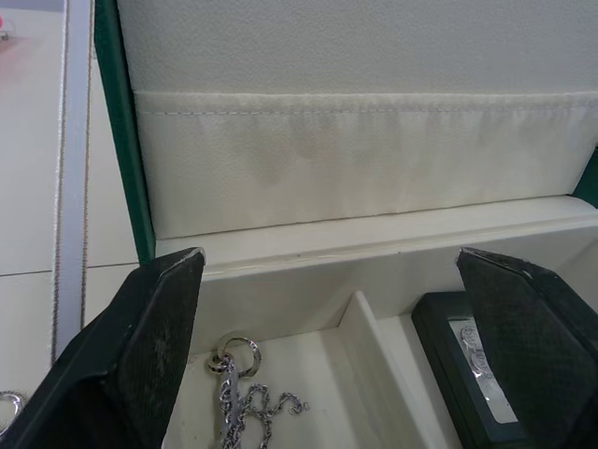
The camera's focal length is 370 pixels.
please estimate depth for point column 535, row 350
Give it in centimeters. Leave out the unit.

6.9

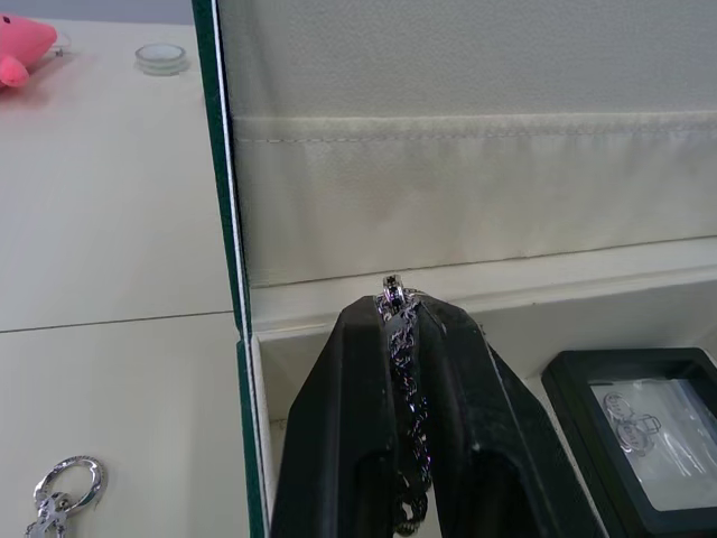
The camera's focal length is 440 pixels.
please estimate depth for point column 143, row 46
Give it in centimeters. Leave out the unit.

41.1

